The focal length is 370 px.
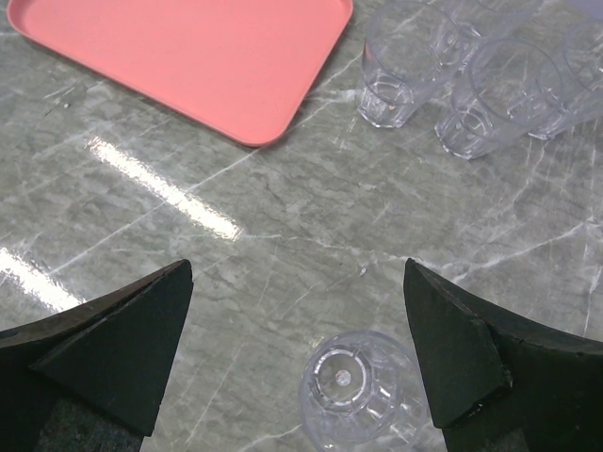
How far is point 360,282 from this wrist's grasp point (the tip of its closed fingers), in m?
0.204

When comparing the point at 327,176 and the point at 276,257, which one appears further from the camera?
the point at 327,176

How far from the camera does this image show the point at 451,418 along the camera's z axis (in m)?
0.097

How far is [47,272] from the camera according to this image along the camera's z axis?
0.320 metres

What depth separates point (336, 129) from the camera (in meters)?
0.379

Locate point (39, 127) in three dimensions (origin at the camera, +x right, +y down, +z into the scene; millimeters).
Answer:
(-259, -93, 352)

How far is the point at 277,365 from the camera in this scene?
0.319 m

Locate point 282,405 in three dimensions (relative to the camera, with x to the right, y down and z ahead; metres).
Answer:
(-0.023, 0.153, 0.311)

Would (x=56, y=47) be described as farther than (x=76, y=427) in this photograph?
Yes

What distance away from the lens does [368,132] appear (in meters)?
0.382

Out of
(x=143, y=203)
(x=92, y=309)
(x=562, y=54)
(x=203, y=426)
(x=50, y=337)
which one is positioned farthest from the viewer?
(x=562, y=54)

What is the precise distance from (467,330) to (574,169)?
40.2 cm

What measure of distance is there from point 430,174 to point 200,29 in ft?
0.936

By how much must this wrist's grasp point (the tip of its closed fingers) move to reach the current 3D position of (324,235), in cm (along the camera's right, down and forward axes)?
(2.0, -0.7, 20.1)

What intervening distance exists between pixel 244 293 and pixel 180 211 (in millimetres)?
97

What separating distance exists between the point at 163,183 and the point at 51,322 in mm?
281

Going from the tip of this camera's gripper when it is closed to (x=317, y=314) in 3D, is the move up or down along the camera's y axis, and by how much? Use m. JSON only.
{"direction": "down", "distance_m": 0.063}

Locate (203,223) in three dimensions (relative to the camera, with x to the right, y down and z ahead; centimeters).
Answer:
(-9.7, 0.0, 34.3)

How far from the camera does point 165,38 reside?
38.4 cm

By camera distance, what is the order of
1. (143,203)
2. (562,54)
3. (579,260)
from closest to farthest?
(143,203) → (579,260) → (562,54)

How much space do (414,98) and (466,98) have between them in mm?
71

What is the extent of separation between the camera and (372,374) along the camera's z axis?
0.321 meters

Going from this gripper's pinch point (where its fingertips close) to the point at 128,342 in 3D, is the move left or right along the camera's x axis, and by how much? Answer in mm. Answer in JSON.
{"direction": "left", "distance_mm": 43}

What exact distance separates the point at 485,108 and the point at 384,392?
0.291 metres

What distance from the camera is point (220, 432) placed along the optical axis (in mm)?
302

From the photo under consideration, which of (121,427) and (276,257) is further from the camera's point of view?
(276,257)

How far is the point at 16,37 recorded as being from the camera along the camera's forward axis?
1.222ft
